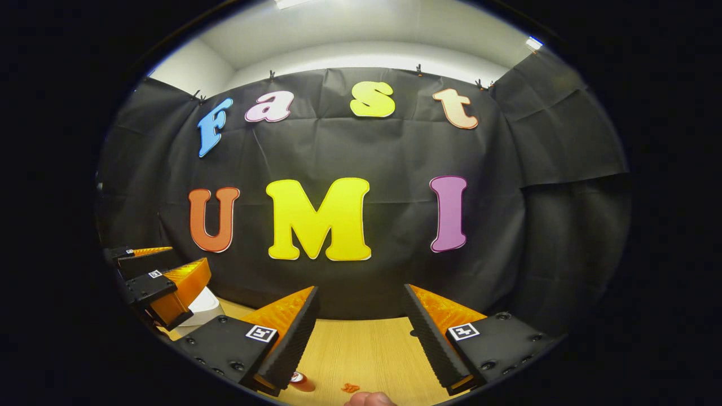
What is the distance between the camera and the surface at x=239, y=227 (centimeters)?
Roughly 55.9 cm.
depth from camera for the surface at x=369, y=168
(Unit: centimeters)
Estimated at 61.2 cm.
Distance of the surface at x=257, y=163 from the lens (centimeters)?
Maybe 59.6 cm.
Tell me how far into the scene the surface at x=260, y=299 sits, measured from the camera. (Unit: centimeters)
The depth is 56.5 cm.
Would you say the surface at x=290, y=223 sits under 30 cm away from the camera?
no
How far away from the viewer does the surface at x=369, y=316 sit (centimeters)?
It's roughly 62.0 cm from the lens.
Guess how far the surface at x=502, y=264 is from the lens. (Unit: centimeters)
The depth is 64.1 cm.
